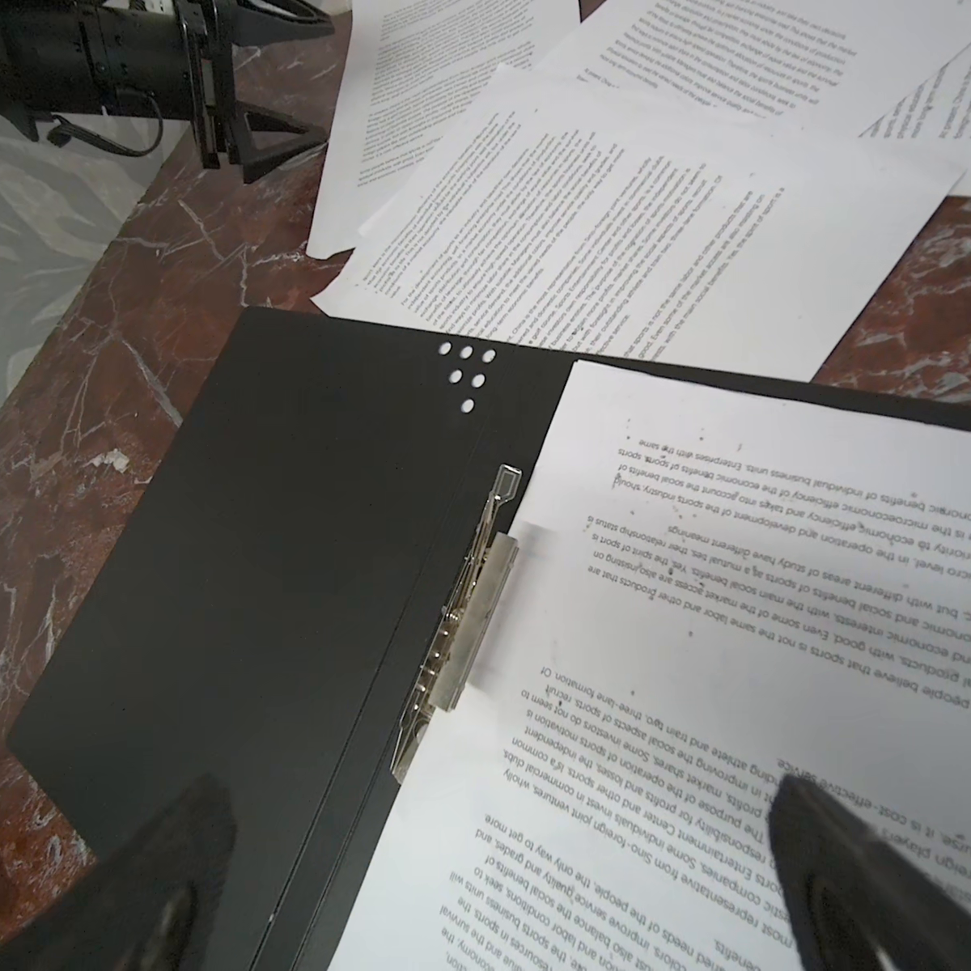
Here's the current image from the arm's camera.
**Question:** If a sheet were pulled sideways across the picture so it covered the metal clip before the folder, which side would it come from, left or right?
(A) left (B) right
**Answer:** (B)

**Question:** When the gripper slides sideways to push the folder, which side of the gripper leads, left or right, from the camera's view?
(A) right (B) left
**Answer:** (B)

